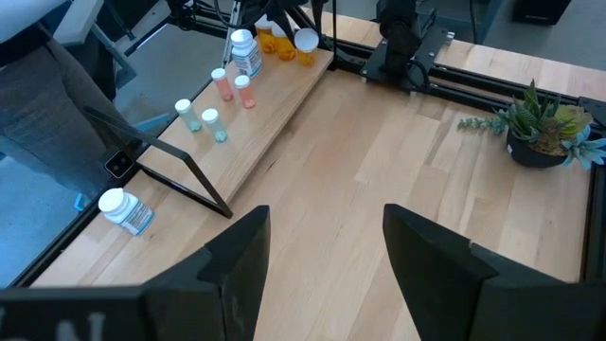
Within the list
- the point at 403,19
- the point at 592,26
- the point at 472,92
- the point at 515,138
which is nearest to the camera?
the point at 515,138

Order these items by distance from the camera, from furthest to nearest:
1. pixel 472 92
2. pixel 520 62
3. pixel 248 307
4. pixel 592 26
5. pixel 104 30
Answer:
pixel 104 30 → pixel 592 26 → pixel 520 62 → pixel 472 92 → pixel 248 307

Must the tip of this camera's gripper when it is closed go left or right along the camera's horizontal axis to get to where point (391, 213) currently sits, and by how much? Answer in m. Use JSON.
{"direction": "right", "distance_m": 0.019}

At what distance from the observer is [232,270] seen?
63 millimetres

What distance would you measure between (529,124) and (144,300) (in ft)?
1.771

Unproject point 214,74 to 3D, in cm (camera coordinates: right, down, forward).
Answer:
(-16.0, -16.9, 55.4)

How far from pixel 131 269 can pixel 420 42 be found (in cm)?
63.1

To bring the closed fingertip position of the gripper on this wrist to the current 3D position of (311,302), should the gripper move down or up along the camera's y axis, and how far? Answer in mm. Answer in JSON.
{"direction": "down", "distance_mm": 171}

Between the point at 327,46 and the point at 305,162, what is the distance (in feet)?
0.910

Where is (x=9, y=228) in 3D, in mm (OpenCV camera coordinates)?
(-1463, 308, 1509)

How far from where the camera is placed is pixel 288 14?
63.5 centimetres

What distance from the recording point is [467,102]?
58.5 cm

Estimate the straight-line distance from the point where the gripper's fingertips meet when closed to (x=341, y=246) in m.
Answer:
0.374

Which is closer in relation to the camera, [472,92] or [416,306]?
[416,306]

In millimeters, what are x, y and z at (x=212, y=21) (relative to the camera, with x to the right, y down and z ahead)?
(-248, -402, 837)

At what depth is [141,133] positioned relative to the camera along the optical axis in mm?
394

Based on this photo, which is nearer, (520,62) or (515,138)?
(515,138)

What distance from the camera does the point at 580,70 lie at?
60.0 cm

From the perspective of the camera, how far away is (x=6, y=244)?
145.9 centimetres

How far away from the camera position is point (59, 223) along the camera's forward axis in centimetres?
149.2

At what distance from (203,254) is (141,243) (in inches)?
20.10

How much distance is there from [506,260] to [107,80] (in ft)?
4.483

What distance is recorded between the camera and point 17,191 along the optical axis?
1631mm

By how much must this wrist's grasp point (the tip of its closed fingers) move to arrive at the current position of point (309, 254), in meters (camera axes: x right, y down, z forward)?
(0.000, 0.114, 0.355)

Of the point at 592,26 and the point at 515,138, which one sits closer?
the point at 515,138

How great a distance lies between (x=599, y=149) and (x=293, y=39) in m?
0.505

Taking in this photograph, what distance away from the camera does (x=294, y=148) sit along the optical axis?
22.75 inches
